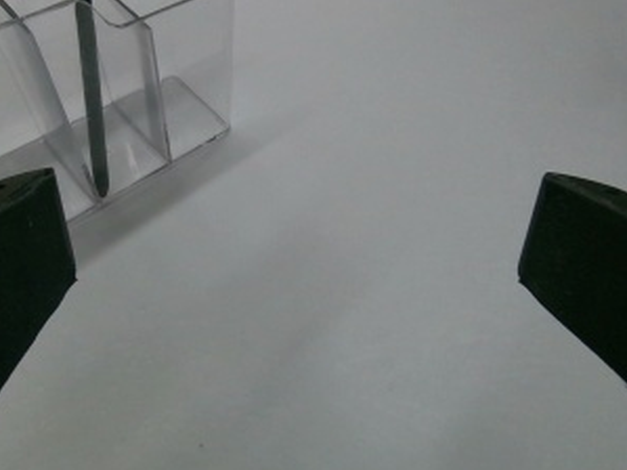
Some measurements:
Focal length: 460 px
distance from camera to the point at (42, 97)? Approximately 148 mm.
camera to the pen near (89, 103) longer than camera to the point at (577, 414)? No.
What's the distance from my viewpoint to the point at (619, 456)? Approximately 190 mm.
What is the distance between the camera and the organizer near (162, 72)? Approximately 181 mm.
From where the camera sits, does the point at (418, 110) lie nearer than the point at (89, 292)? No.
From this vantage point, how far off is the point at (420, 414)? Approximately 186 mm.
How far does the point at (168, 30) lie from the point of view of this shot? Approximately 168 mm.
